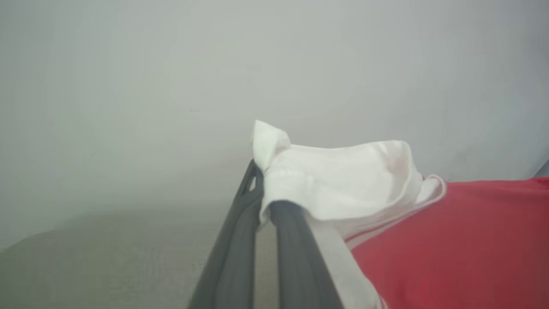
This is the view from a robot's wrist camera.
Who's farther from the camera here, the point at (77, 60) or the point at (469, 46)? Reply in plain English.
My answer is the point at (469, 46).
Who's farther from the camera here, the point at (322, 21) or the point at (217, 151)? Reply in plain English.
My answer is the point at (217, 151).
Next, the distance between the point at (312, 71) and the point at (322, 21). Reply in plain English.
Close to 9.4cm.
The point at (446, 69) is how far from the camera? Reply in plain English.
I'd say 48.0cm.
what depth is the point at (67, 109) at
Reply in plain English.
42.1cm.
